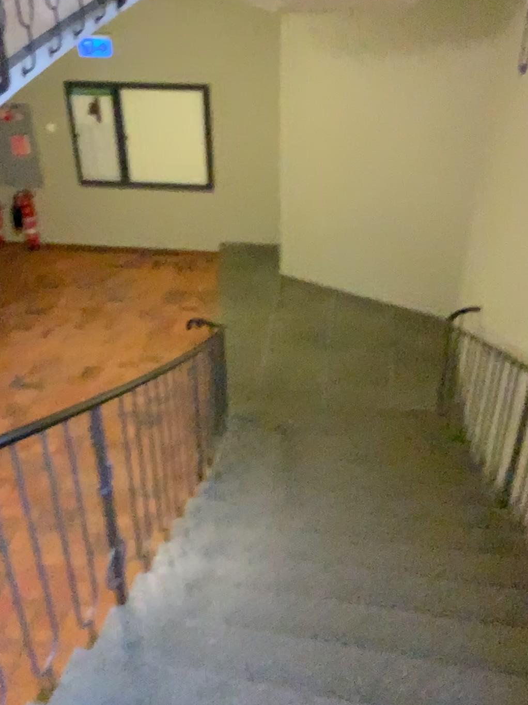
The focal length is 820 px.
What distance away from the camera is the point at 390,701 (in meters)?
2.47

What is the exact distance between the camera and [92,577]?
2.61m

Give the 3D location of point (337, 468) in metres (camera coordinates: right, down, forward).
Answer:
(0.43, 0.69, 4.91)

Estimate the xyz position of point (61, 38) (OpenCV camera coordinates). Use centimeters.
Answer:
(-97, -150, 390)

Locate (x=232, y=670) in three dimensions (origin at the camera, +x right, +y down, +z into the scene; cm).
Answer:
(-10, 97, 253)

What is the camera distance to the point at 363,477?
480cm

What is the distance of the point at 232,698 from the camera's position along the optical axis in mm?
2385

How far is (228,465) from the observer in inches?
190

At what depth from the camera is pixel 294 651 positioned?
271cm

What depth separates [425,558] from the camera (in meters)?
3.65

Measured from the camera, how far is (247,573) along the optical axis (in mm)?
3294

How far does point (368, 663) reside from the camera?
8.85ft

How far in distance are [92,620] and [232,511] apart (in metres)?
1.44
